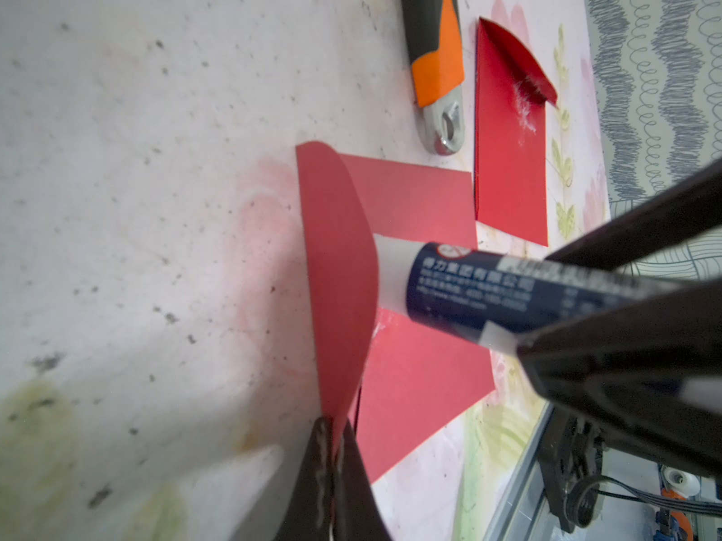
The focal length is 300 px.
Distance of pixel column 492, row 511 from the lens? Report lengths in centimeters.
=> Estimated at 18.0 centimeters.
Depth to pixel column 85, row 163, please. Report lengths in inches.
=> It's 2.3 inches away.
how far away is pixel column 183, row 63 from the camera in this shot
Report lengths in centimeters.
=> 7.0 centimeters, roughly.
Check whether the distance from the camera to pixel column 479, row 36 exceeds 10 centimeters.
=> yes
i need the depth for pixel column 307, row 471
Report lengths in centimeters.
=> Maybe 7.3 centimeters.
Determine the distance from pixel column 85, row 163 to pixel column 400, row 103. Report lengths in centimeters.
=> Around 11.2 centimeters, point to point.
